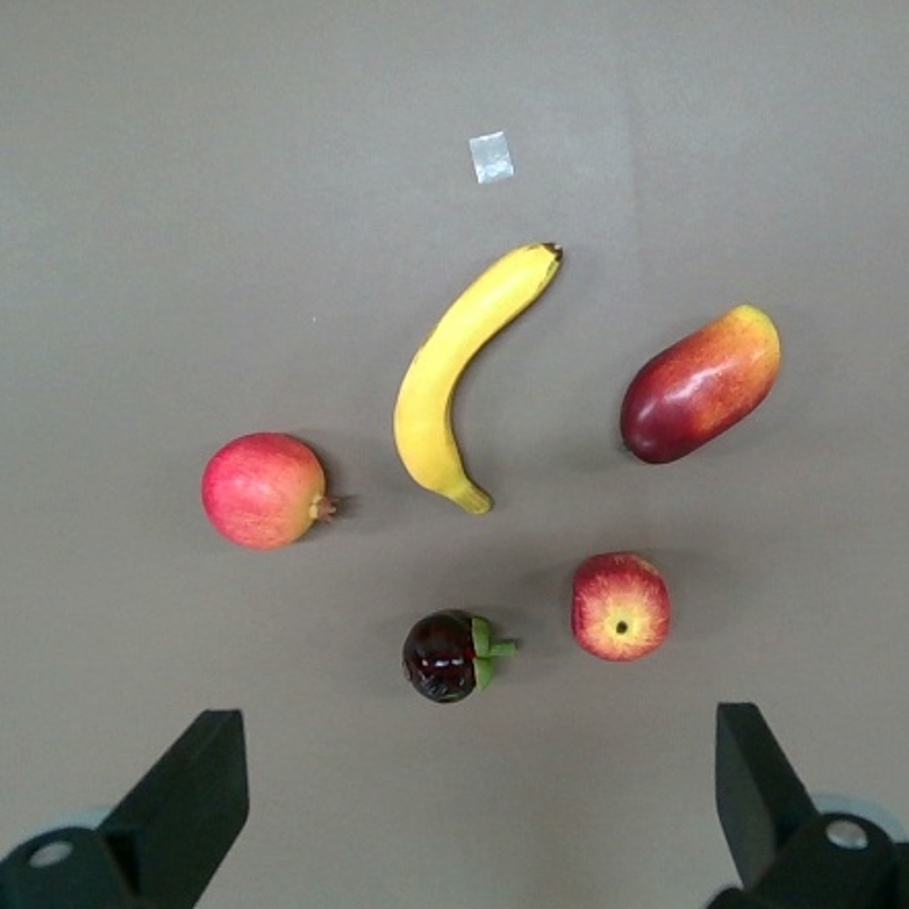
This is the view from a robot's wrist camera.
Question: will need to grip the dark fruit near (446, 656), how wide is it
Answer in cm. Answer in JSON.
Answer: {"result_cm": 6.3}

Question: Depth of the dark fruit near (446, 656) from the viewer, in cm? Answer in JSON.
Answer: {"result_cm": 54.1}

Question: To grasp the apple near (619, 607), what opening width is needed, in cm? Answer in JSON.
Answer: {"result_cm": 6.5}

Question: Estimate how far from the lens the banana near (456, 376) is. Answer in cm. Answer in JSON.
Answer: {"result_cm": 52.3}

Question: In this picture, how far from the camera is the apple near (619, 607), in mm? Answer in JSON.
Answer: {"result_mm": 515}

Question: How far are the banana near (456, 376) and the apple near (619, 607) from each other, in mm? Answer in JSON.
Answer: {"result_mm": 183}

